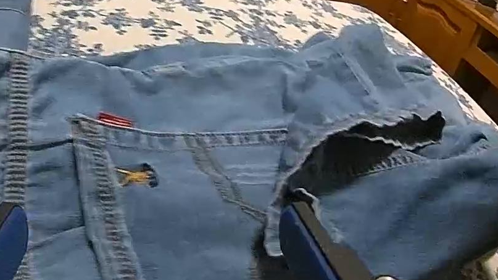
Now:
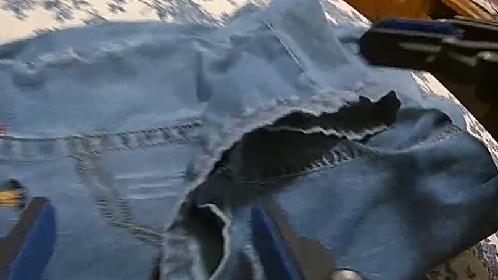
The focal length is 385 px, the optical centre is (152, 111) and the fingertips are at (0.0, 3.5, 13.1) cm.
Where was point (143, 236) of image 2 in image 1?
[248, 212]
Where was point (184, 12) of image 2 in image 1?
[263, 37]
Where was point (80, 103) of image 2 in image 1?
[189, 108]
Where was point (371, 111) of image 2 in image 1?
[421, 128]
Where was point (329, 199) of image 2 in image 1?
[385, 195]
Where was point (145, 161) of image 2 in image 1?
[246, 156]
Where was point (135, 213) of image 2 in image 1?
[242, 194]
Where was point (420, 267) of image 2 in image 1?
[455, 256]
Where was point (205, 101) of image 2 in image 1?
[292, 112]
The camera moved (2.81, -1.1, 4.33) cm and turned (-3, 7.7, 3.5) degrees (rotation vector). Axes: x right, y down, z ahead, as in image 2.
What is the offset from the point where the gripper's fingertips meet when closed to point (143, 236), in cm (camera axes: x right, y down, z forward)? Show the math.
In image 1: (248, 212)
Lens distortion: too large to triangulate
Depth by eye ≈ 14.4 cm
Right of the camera ≈ -0.3 cm
Down from the camera ≈ 4.9 cm
From the fingertips = (right, down, depth) - fingertips = (-0.3, 4.9, 14.4) - (0.0, 3.5, 13.1) = (-0.3, 1.4, 1.3) cm
Between the fingers? maybe
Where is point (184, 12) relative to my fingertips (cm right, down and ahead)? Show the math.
In image 1: (263, 37)
Lens distortion: too large to triangulate
Depth by eye ≈ 35.7 cm
Right of the camera ≈ 3.0 cm
Down from the camera ≈ -9.5 cm
From the fingertips = (right, down, depth) - fingertips = (3.0, -9.5, 35.7) - (0.0, 3.5, 13.1) = (3.0, -13.0, 22.6) cm
Between the fingers? no
